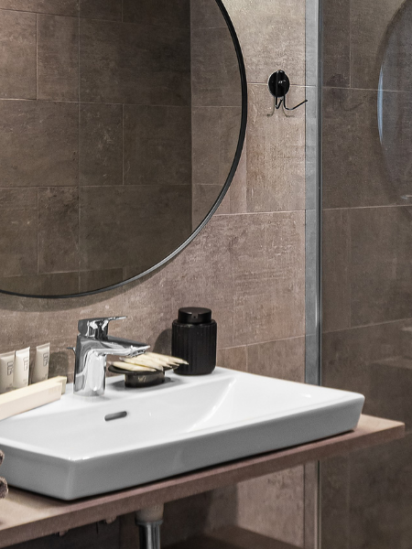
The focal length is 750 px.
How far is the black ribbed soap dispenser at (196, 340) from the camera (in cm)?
168.7
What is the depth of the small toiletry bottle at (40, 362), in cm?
149.0
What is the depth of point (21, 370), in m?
1.429
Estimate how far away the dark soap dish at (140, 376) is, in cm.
158.5
